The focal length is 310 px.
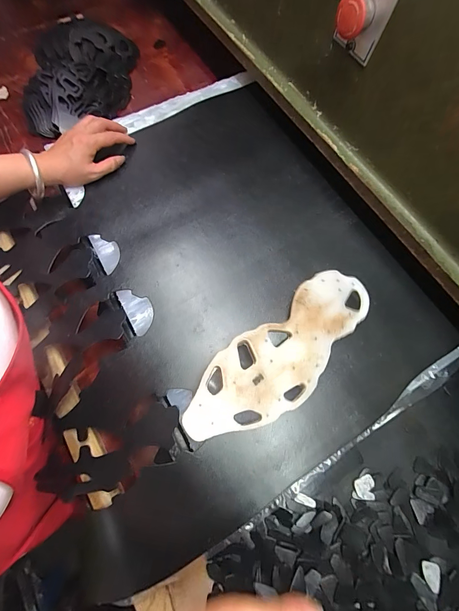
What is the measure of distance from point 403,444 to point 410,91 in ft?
1.43

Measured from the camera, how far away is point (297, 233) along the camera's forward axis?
1.496ft

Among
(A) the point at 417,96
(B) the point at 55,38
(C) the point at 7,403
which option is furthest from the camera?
(B) the point at 55,38

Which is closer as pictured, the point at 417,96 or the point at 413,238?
the point at 417,96

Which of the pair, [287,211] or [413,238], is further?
[287,211]

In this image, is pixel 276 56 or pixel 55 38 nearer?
pixel 276 56

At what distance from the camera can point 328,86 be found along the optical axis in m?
0.41

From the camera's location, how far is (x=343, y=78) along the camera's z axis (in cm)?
38.5

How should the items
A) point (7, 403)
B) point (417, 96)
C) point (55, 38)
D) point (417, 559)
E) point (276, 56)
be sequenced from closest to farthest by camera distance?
point (7, 403)
point (417, 96)
point (417, 559)
point (276, 56)
point (55, 38)

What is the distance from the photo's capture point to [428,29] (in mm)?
291

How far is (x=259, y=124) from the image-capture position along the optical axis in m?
0.50

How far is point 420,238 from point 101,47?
26.09 inches

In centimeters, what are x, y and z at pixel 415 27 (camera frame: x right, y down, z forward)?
(19.2, -29.0, 30.0)

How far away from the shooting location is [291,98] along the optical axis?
17.91 inches

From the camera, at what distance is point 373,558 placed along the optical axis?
1.268ft

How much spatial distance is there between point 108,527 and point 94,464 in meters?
0.07

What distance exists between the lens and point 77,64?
518mm

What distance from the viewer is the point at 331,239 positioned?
453mm

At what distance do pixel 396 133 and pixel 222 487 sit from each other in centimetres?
47.0

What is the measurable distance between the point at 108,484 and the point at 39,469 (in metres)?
0.10

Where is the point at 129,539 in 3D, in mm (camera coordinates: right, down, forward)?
(-111, 255, 355)

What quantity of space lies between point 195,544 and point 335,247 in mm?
406

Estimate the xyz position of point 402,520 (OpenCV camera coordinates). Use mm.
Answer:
(209, 258, 400)
